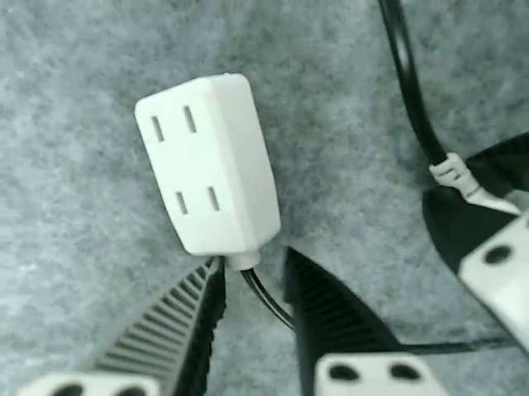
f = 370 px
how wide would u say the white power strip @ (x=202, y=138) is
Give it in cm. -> Probably around 3.5 cm.
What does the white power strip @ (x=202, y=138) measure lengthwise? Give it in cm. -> Roughly 5.6 cm at its longest.
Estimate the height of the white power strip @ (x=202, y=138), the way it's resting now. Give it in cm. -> Its top is 2.5 cm up.
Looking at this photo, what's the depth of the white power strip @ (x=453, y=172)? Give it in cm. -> Depth: 12.3 cm.
